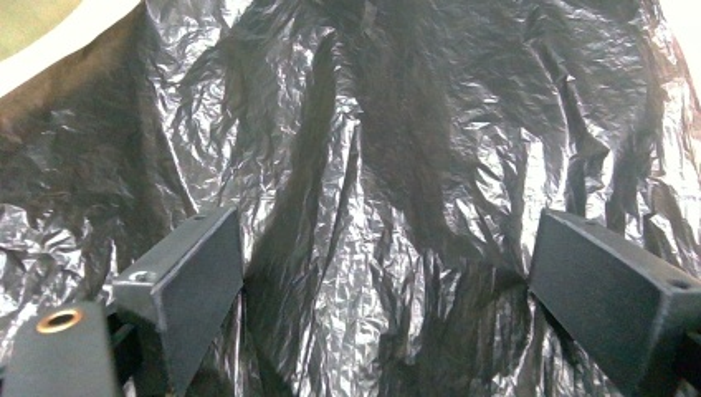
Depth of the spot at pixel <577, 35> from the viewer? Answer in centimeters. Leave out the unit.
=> 16.3
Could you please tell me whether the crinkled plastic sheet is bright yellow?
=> No, it's black.
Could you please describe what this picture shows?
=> Two dark gripper fingers are held open over a shiny, crinkled black plastic sheet that fills most of the view, with a pale rounded edge in the top left corner.
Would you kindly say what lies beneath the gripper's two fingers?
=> A wrinkled sheet of plastic.
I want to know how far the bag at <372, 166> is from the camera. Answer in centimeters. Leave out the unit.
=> 13.1
